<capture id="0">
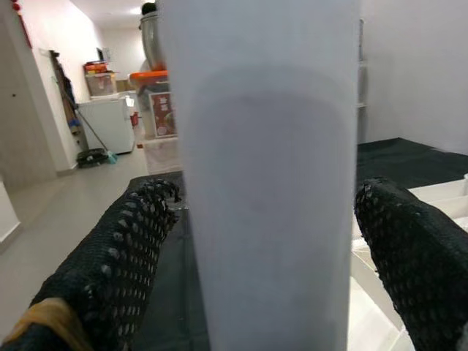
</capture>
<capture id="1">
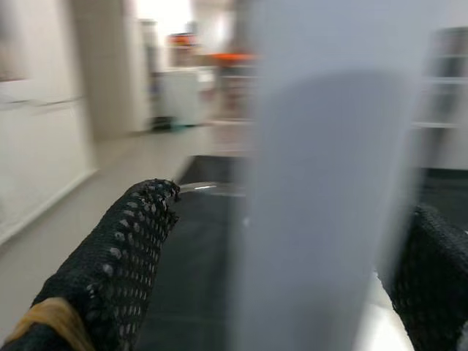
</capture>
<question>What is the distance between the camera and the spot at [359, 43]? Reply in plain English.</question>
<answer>The spot at [359, 43] sits about 4.0 cm away.</answer>
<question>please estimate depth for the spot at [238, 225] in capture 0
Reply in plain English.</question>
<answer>I'd estimate 6.0 cm.</answer>
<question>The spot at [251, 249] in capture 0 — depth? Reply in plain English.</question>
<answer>6.1 cm.</answer>
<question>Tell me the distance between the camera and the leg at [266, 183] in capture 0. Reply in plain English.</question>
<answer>The leg at [266, 183] in capture 0 sits about 5.6 cm away.</answer>
